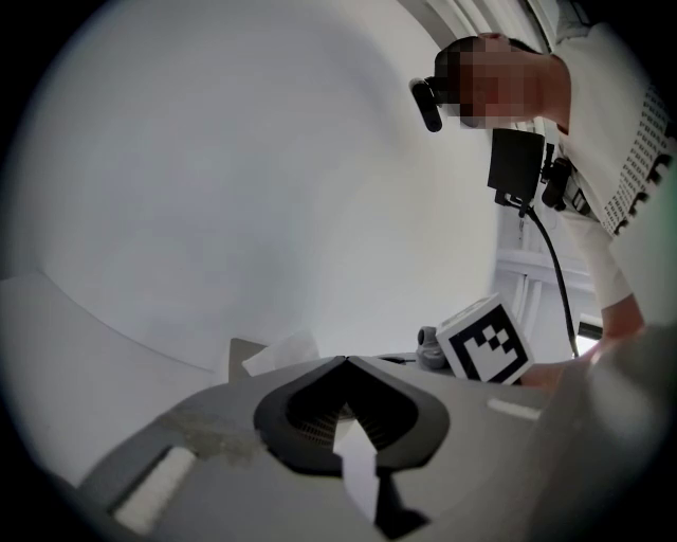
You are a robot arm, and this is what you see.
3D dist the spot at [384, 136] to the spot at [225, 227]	341 mm
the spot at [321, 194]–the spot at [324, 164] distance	49 mm
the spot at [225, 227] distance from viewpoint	163 mm
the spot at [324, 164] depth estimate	215 mm
